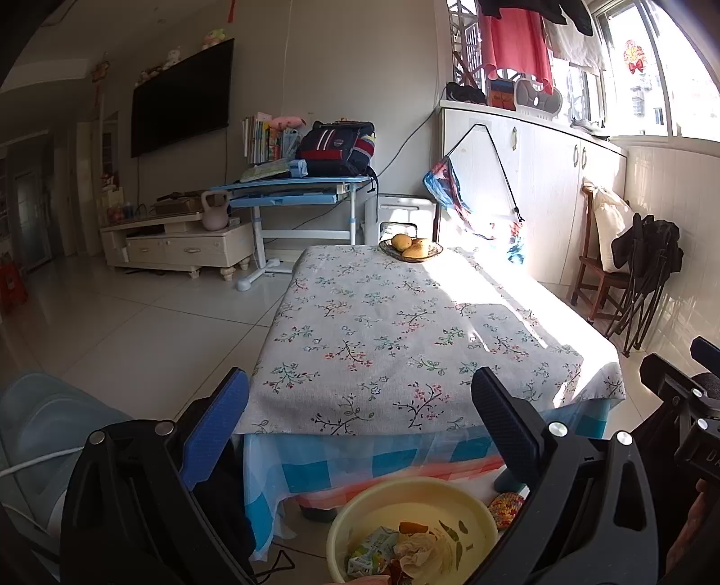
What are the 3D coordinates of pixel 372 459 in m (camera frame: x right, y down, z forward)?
(0.017, 0.198, 0.286)

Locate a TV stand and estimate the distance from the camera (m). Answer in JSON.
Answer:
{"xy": [180, 243], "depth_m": 1.472}

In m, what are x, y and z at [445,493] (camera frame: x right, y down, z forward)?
(0.124, 0.286, 0.304)

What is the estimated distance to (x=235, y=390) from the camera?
9.4 cm

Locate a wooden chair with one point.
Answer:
(600, 274)

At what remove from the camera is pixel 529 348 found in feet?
0.993

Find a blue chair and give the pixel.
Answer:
(39,432)

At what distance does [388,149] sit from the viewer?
55.67 inches

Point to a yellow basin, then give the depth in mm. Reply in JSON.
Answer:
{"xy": [360, 517], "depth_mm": 310}

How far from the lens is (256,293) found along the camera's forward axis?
141.1cm

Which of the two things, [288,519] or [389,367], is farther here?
[288,519]

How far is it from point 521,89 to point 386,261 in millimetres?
1515

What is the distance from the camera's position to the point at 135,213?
1868 mm

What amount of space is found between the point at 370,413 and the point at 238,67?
2.043 meters

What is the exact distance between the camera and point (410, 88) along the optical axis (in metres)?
1.234

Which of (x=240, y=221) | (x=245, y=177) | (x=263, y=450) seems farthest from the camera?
(x=240, y=221)

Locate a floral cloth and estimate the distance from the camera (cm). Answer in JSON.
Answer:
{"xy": [382, 332], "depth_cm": 34.9}

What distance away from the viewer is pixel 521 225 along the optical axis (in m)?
1.191

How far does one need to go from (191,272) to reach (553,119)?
247.3 centimetres

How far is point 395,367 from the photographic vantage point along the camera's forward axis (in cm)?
28.5

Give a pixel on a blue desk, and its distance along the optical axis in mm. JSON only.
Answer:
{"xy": [293, 191], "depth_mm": 1219}

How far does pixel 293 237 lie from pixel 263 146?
56.9cm

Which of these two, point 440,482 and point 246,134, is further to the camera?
point 246,134
